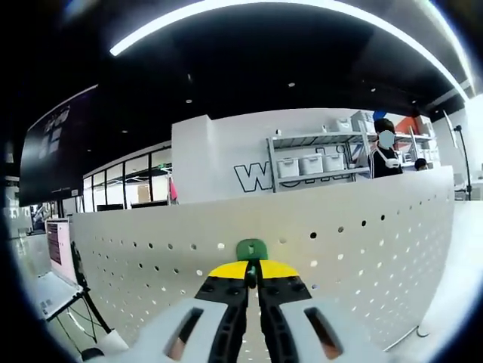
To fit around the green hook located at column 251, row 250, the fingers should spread 2.4 centimetres.
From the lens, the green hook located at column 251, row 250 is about 11.6 centimetres away.
